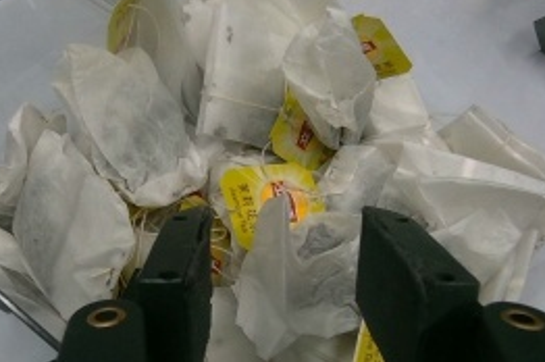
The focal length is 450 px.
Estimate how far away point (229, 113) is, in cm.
14.1
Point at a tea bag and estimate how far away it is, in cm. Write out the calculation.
Position in the image: (327, 69)
Opposite edges: (306, 25), (359, 136)
Size in pixels = sqrt((359 - 306)^2 + (136 - 25)^2) = 123 px
Physical size: about 3.7 cm
Distance from the camera = focal length * physical size / size in pixels = 450 * 3.7 / 123 = 13.5 cm
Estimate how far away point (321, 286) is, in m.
0.115
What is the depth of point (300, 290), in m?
0.111
